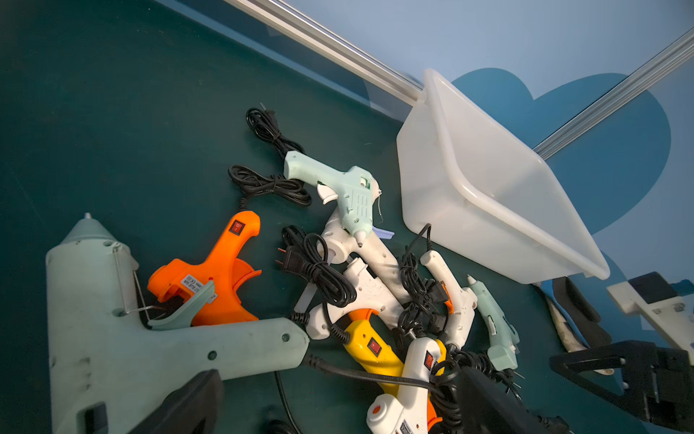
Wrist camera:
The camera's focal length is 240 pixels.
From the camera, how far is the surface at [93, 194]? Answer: 0.20 metres.
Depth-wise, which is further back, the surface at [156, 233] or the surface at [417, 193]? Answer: The surface at [417, 193].
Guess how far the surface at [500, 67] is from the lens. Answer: 0.50 metres.
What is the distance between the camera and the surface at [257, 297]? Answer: 0.23 metres.
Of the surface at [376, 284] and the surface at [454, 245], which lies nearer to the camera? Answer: The surface at [376, 284].
